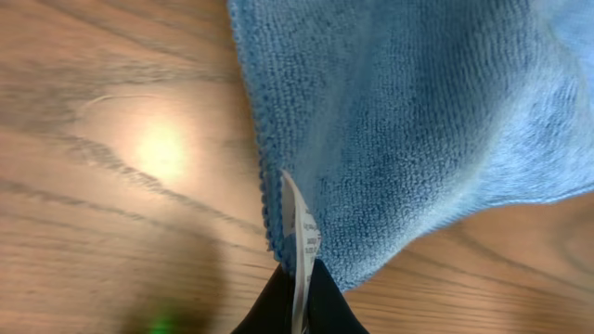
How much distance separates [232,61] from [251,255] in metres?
0.10

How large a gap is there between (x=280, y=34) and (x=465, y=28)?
8.0cm

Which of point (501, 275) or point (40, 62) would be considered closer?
point (40, 62)

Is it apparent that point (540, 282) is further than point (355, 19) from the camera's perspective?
Yes

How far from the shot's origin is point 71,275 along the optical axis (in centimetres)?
15.5

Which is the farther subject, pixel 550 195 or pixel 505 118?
pixel 550 195

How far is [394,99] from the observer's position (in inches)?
5.47

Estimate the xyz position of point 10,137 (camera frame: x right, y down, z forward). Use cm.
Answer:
(-12.2, -1.3, 12.6)

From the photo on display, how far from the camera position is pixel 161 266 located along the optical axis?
16.2 cm

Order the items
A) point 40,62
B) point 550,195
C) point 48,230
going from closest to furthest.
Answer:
point 40,62 < point 48,230 < point 550,195

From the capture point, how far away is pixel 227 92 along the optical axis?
13.4 centimetres

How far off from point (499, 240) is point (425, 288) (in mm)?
58

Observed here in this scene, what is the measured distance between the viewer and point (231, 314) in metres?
0.18

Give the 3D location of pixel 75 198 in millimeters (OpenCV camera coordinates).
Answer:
(-106, 14, 140)

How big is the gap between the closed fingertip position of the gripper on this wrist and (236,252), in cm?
8.1

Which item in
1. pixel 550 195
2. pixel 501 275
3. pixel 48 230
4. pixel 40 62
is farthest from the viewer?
pixel 501 275

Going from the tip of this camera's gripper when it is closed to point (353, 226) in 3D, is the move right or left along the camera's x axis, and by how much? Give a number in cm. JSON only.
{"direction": "right", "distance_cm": 2.7}

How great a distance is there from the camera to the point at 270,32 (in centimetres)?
11.9

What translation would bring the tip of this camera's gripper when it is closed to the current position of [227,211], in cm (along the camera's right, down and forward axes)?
(-3.6, -1.1, 6.1)

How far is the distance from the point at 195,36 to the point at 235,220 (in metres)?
0.09

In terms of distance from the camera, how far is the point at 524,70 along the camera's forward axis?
0.14 metres

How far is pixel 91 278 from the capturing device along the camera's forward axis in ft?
0.52

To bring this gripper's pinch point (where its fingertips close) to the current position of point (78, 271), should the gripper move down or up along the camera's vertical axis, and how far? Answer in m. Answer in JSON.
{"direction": "down", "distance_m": 0.020}

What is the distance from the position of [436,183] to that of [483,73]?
0.05 metres

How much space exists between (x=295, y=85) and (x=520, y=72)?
104 millimetres

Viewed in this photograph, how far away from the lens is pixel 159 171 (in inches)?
5.60

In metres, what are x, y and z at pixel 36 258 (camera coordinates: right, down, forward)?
(-0.131, 0.045, 0.149)
